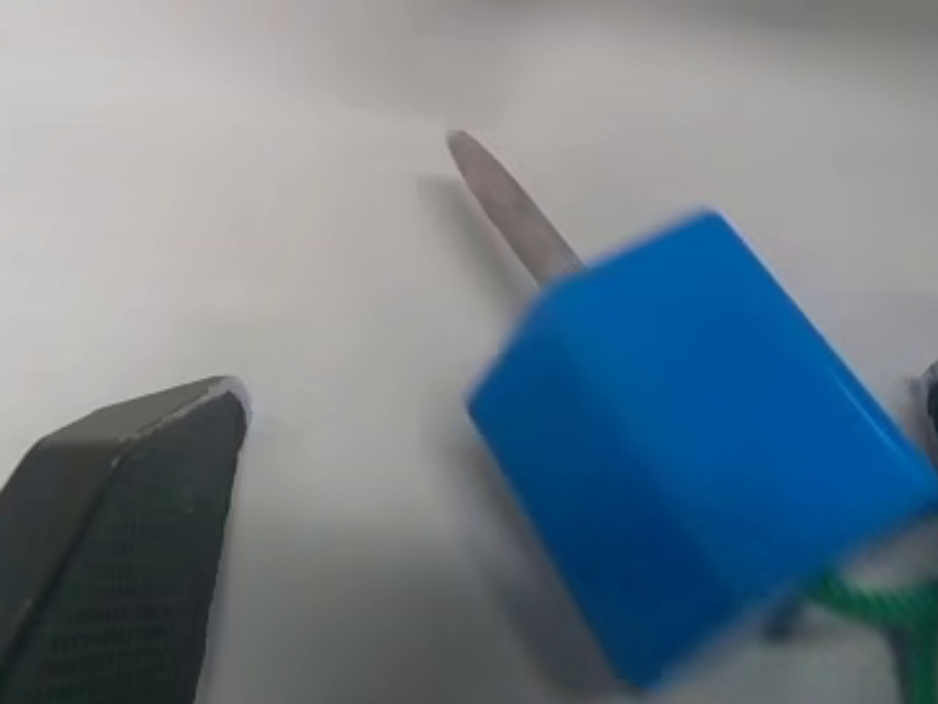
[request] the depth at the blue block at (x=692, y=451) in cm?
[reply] The camera depth at the blue block at (x=692, y=451) is 7.9 centimeters.
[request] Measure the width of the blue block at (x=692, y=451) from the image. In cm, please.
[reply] In reality, the blue block at (x=692, y=451) is 2.9 centimeters wide.
